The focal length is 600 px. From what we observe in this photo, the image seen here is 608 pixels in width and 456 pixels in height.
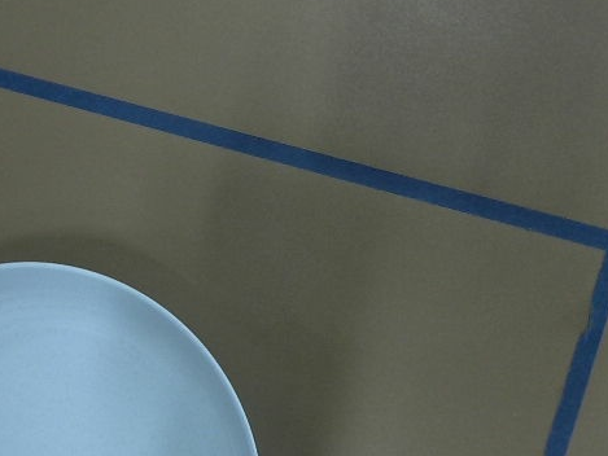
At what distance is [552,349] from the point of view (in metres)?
0.292

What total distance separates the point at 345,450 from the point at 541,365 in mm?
103

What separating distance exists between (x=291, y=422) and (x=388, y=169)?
136 millimetres

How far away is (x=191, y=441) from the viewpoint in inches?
11.40

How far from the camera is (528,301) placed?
294mm

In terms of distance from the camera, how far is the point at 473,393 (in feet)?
0.961

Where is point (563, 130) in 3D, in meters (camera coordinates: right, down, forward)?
(0.123, -0.046, 0.297)

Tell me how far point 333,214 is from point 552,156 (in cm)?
10.7

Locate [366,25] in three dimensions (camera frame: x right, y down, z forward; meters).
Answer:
(0.030, -0.100, 0.305)

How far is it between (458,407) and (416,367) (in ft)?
0.090

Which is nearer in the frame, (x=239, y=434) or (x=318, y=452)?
(x=239, y=434)

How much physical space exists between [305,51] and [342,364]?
15.8cm

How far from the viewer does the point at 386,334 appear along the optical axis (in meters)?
0.297

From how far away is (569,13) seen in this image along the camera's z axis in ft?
0.984

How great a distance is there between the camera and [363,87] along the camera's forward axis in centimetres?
30.3

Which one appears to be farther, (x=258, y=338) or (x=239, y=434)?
(x=258, y=338)

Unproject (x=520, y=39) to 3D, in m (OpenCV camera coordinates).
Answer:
(0.104, -0.090, 0.301)

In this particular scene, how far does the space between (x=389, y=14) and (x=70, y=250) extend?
0.662ft

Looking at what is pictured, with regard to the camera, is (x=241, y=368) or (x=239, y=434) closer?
(x=239, y=434)

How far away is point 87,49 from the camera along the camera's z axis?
0.312m

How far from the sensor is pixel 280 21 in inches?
12.10
